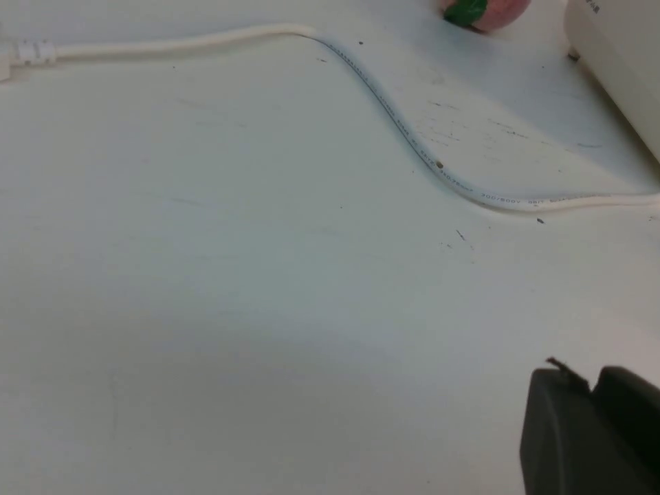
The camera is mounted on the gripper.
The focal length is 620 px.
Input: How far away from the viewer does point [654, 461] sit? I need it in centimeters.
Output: Around 8.8 centimeters.
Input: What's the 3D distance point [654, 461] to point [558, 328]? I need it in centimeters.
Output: That's roughly 21.3 centimeters.
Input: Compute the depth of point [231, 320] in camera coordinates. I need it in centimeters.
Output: About 23.5 centimeters.
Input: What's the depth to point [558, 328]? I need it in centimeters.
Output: Its depth is about 29.2 centimeters.
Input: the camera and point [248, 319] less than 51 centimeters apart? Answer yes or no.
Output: Yes
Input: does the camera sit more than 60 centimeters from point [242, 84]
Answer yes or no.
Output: No
